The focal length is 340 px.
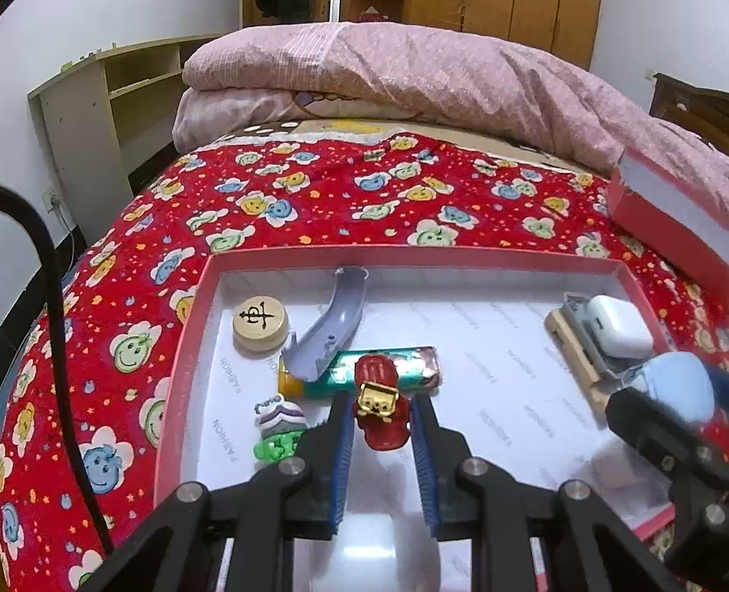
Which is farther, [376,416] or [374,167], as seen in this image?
[374,167]

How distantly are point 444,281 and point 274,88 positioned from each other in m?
0.57

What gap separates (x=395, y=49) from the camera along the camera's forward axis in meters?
0.54

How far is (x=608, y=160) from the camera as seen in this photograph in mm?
495

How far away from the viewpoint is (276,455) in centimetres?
12.1

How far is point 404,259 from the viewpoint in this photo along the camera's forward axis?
0.621 feet

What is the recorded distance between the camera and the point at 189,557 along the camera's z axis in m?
0.04

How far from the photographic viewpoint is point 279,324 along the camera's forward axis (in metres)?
0.17

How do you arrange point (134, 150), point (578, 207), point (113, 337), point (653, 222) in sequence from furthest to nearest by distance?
point (134, 150), point (578, 207), point (653, 222), point (113, 337)

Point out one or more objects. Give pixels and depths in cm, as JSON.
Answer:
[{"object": "red flowered bedspread", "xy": [336, 197], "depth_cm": 30.4}, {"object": "shallow red tray", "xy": [414, 261], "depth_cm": 19.0}, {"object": "white roll", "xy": [375, 566], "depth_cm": 8.0}, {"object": "green tube", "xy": [415, 369], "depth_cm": 15.9}]

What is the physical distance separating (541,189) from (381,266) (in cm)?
30.6

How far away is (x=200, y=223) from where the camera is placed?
271mm

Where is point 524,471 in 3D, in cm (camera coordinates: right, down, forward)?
(7.8, 8.5, 13.5)

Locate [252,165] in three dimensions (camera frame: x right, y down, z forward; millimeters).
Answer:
(-134, -158, 368)

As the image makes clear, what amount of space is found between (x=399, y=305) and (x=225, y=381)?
107 mm

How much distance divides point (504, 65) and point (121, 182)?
1.20 metres

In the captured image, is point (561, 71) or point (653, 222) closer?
point (653, 222)

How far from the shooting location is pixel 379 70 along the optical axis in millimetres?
522
